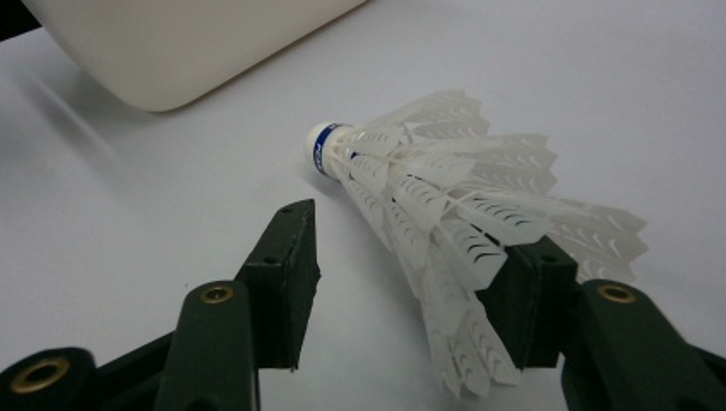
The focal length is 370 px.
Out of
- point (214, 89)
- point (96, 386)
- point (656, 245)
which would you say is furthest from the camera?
point (214, 89)

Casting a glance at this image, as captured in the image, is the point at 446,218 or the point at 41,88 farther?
the point at 41,88

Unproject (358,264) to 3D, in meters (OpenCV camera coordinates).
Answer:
(-0.001, 0.024, 0.148)

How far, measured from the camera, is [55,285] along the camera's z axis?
0.162m

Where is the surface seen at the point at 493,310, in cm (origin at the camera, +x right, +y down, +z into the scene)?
(3.0, 2.4, 8.5)

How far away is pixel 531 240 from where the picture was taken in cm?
7.8

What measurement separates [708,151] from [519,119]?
0.078 meters

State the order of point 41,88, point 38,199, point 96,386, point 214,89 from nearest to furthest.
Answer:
point 96,386
point 38,199
point 214,89
point 41,88

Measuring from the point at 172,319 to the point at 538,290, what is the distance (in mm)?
132

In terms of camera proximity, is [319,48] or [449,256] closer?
[449,256]

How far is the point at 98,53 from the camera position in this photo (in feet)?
0.669

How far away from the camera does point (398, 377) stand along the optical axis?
0.118m

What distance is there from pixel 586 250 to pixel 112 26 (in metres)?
0.237

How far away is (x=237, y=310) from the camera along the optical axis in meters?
0.064

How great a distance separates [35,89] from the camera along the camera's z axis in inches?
11.42

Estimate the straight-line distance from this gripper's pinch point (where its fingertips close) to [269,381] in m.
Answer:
0.066

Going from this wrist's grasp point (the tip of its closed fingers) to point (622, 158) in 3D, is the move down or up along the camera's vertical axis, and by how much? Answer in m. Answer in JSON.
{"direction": "up", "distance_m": 0.027}

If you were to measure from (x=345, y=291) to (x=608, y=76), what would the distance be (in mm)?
187

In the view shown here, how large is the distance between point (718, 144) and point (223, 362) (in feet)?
0.695

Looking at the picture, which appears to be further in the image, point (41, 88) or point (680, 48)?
point (41, 88)

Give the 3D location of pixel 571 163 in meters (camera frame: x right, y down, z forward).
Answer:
(0.094, -0.019, 0.166)

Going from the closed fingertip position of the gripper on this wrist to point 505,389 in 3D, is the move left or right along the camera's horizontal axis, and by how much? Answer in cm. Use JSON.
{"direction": "right", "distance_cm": 2.8}

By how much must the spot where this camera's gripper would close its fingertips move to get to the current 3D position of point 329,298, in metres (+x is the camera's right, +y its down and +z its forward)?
(-0.021, 0.029, 0.027)

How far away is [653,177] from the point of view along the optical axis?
0.509ft

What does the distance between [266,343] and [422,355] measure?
0.212 ft

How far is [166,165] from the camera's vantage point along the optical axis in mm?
207

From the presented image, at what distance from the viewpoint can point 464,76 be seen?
22.4 centimetres
